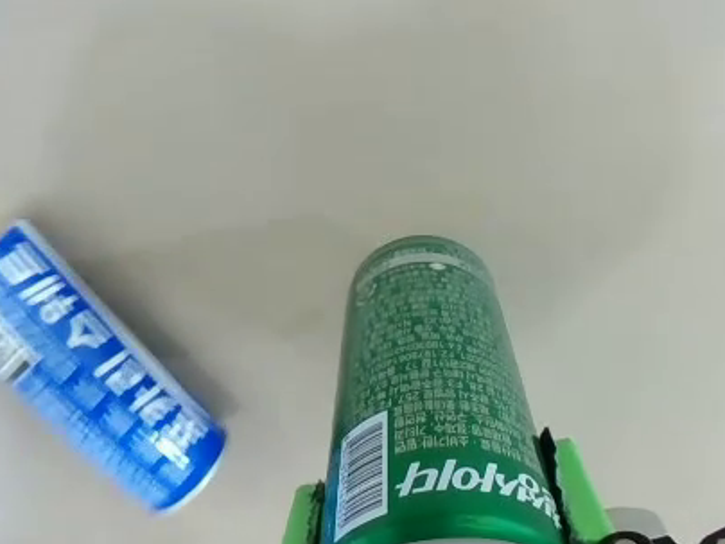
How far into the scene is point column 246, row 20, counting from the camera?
22.1 cm.

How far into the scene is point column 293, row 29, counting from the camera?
22.2 cm.

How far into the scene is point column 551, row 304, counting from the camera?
26.9 cm.

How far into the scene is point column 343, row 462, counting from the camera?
12.9 cm.

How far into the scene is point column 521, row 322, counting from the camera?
27.4 cm.

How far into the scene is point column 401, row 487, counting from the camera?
11.2 cm.

